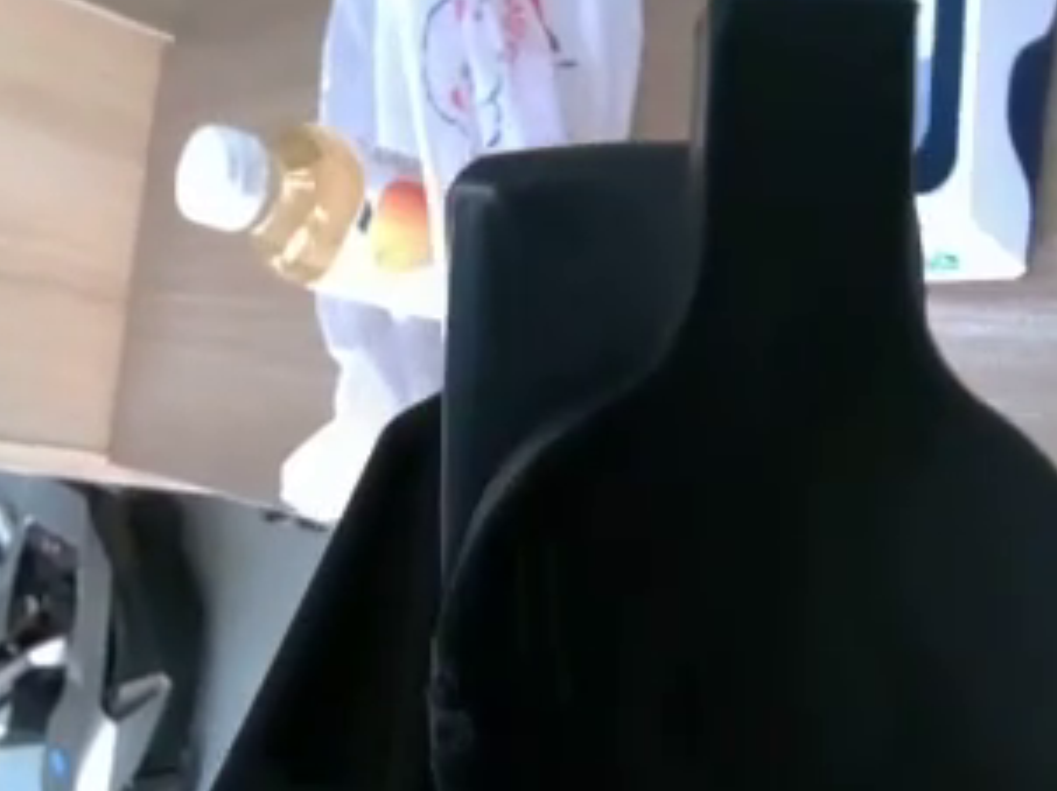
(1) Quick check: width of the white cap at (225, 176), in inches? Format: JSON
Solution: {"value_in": 1.5}
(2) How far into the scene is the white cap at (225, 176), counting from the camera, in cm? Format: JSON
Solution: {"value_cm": 45.3}
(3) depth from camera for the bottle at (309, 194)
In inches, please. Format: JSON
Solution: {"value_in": 18.5}
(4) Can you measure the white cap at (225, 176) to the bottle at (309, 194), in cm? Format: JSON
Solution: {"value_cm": 3.5}
